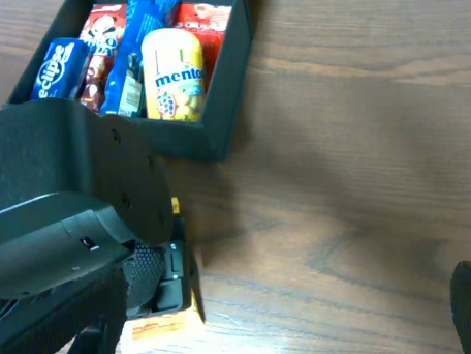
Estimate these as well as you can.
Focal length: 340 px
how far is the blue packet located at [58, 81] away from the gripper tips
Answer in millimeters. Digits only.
341
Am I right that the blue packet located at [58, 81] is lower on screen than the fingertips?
no
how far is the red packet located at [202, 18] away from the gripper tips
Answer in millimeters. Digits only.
366
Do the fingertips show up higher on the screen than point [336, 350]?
yes
